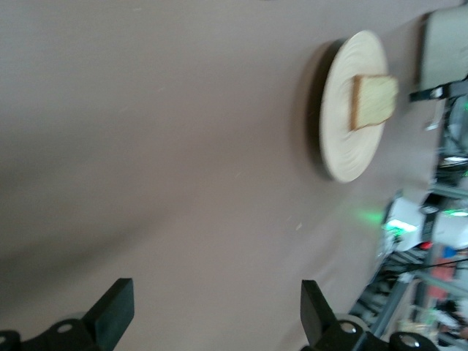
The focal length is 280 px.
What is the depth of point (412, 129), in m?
1.051
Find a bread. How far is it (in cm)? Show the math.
Position in the image: (374, 100)
Opposite edges: (374, 75), (374, 125)
Apparent size = 125 - 75 = 50 px
True size ≈ 10.6 cm
Distance from the camera = focal length × true size / apparent size = 280 × 10.6 / 50 = 59.4 cm
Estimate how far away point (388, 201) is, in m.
1.010
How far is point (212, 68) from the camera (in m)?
0.348
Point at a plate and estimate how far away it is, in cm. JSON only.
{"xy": [344, 147], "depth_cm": 60.8}
